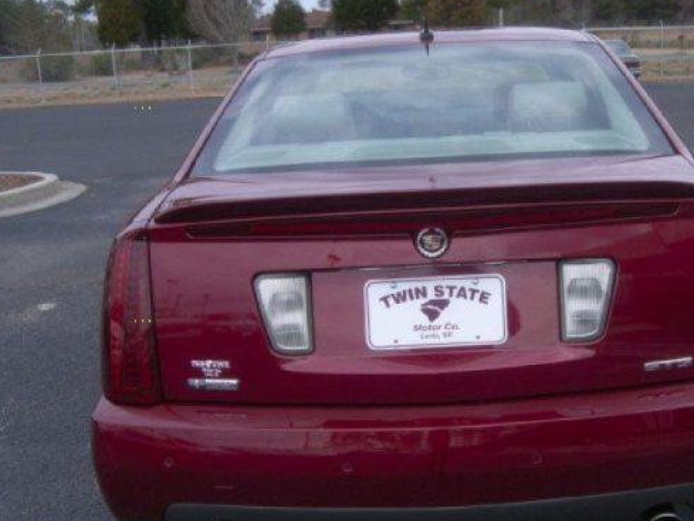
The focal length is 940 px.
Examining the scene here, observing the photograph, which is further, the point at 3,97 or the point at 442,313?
the point at 3,97

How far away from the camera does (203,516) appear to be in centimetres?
243

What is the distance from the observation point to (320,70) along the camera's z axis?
3.48 m

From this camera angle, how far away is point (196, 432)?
237 centimetres

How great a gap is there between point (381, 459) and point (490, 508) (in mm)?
303

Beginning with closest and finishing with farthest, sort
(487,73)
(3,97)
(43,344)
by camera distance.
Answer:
(487,73)
(43,344)
(3,97)

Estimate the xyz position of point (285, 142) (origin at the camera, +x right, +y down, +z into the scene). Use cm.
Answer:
(-20, -38, 306)

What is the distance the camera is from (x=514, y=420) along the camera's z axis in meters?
2.26

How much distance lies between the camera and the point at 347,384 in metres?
2.32

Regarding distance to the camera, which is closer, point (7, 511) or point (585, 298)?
point (585, 298)

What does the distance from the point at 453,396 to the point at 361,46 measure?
5.82 feet

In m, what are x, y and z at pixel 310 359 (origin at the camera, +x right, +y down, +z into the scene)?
(-0.09, 0.25, 2.34)

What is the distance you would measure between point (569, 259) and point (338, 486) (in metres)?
0.80

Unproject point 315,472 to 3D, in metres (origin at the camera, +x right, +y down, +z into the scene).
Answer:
(-0.07, 0.52, 2.30)

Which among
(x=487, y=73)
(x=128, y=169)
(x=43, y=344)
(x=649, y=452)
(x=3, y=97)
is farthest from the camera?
(x=3, y=97)

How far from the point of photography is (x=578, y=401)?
7.47ft

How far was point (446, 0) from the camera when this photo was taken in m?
43.2

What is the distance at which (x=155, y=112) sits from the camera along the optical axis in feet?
78.1

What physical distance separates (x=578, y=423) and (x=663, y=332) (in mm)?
316

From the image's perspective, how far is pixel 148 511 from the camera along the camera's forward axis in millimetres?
2473

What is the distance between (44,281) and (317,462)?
5.02m

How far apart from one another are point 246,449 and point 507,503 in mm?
657
